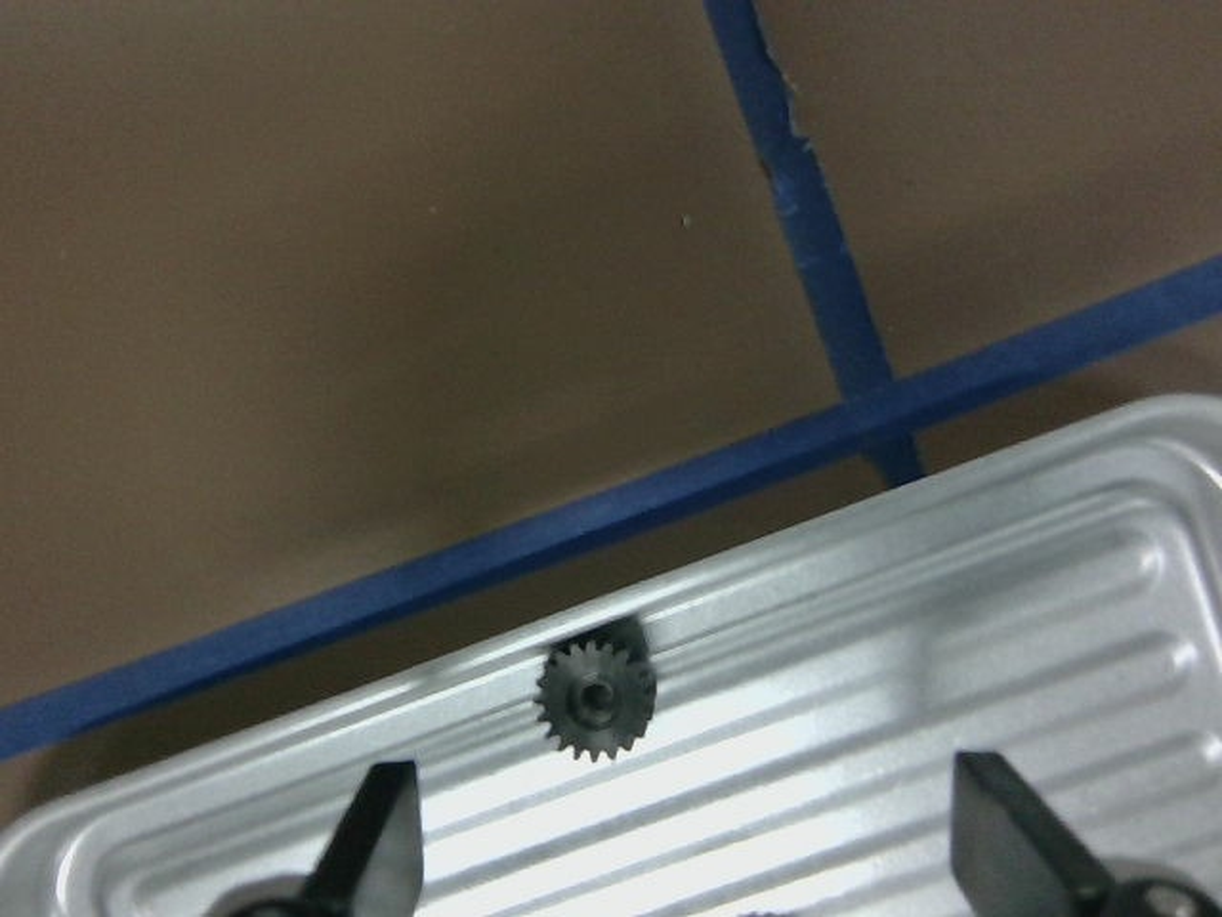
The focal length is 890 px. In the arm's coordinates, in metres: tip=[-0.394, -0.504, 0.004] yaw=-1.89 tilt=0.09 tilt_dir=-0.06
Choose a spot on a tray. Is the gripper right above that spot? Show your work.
Tray: at (1072, 469)
Where the gripper would land: (677, 758)
Offset right in the picture ~ 0.072 m
Offset up in the picture ~ 0.053 m
Picture right, in the arm's axes = (cos(yaw), sin(yaw)) = (cos(-1.89), sin(-1.89)) = (-0.314, -0.949)
Picture up, in the arm's axes = (-sin(yaw), cos(yaw)) = (0.949, -0.314)
Move = offset right * picture right + offset up * picture up = 0.072 * (-0.314, -0.949) + 0.053 * (0.949, -0.314) = (0.028, -0.085) m
New position = tip + move = (-0.394, -0.504) + (0.028, -0.085) = (-0.366, -0.589) m
Distance to move = sqrt(0.028**2 + (-0.085)**2) = 0.089 m
Lined up (within 0.02 m)? 0.089 >= 0.02, so no
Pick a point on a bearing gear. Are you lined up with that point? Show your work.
Bearing gear: at (592, 698)
Where the gripper would land: (677, 758)
Offset right in the picture ~ -0.016 m
Offset up in the picture ~ 0.013 m
Picture right, in the arm's axes = (cos(yaw), sin(yaw)) = (cos(-1.89), sin(-1.89)) = (-0.314, -0.949)
Picture up, in the arm's axes = (-sin(yaw), cos(yaw)) = (0.949, -0.314)
Move = offset right * picture right + offset up * picture up = -0.016 * (-0.314, -0.949) + 0.013 * (0.949, -0.314) = (0.017, 0.011) m
New position = tip + move = (-0.394, -0.504) + (0.017, 0.011) = (-0.377, -0.493) m
Distance to move = sqrt(0.017**2 + 0.011**2) = 0.02025 m
Lined up (within 0.02 m)? 0.02025 >= 0.02, so no
